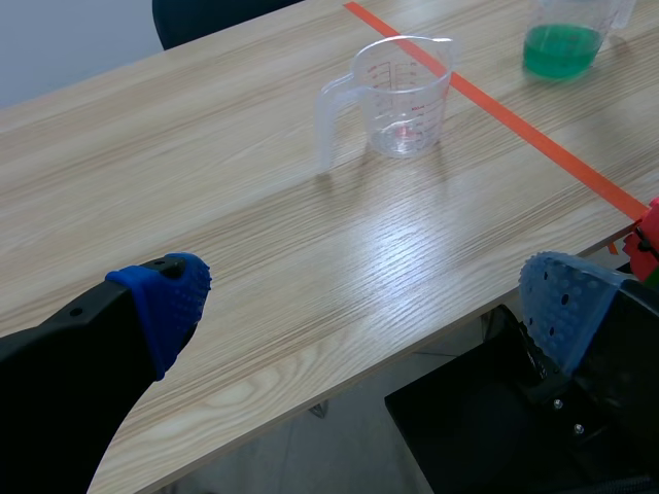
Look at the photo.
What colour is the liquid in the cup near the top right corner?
The liquid is green.
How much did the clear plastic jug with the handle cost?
I can't tell what the jug cost from this photo.
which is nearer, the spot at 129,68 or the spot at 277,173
the spot at 277,173
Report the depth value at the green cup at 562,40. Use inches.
around 16.4 inches
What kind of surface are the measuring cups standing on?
A light wood-grain table
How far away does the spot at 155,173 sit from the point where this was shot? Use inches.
around 17.5 inches
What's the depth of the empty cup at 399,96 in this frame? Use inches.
around 13.3 inches
